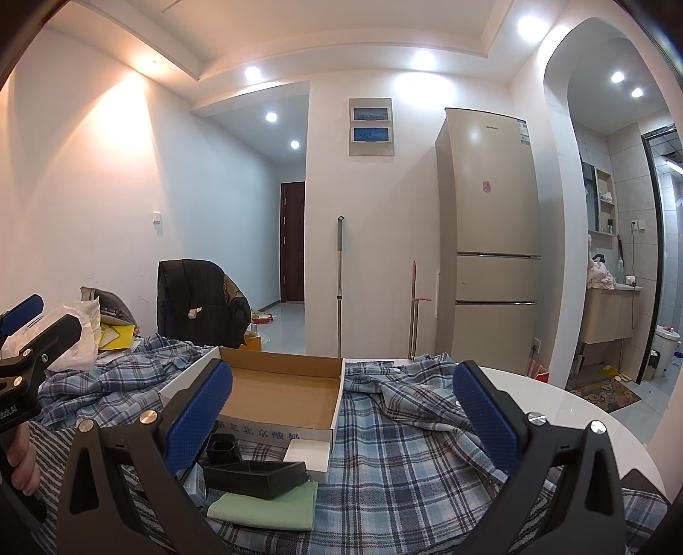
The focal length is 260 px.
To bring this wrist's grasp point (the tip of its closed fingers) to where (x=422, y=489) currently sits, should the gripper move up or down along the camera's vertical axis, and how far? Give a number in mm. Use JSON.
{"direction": "down", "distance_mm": 167}

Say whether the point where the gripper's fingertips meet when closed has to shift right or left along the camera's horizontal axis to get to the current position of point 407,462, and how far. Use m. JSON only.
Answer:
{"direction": "right", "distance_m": 0.073}

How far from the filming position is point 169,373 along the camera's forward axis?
40.3 cm

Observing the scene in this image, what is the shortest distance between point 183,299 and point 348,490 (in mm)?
1588

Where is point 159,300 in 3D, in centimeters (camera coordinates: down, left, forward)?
(9.9, 116.1, 139.8)

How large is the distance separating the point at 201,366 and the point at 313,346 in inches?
61.20

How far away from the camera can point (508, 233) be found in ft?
3.802

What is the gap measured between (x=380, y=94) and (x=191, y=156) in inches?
73.79

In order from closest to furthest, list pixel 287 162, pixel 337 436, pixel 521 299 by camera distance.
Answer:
pixel 337 436, pixel 521 299, pixel 287 162

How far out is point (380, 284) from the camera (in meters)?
1.790

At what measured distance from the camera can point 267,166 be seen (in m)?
3.900

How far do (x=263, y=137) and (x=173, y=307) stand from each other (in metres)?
2.640

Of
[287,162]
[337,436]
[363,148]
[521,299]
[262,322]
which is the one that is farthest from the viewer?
[287,162]

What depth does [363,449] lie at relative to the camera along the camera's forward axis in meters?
0.264

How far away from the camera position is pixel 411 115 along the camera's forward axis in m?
1.612

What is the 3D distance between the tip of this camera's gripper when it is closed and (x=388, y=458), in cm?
20.6

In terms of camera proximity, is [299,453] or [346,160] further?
[346,160]

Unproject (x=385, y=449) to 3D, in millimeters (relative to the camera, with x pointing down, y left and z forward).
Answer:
(195, -54, 265)

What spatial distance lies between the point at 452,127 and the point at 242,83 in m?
1.849

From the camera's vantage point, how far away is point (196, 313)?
4.720 ft

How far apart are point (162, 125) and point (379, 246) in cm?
216.3

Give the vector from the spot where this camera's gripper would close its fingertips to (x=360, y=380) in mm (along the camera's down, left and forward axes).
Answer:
(122, -32, 290)

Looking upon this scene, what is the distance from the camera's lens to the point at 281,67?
1.556 metres

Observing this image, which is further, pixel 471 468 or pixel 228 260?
pixel 228 260

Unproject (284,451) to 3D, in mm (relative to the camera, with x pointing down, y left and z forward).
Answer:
(194, 65, 257)

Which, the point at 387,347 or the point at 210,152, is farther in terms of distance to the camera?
the point at 210,152

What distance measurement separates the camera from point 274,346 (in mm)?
2576
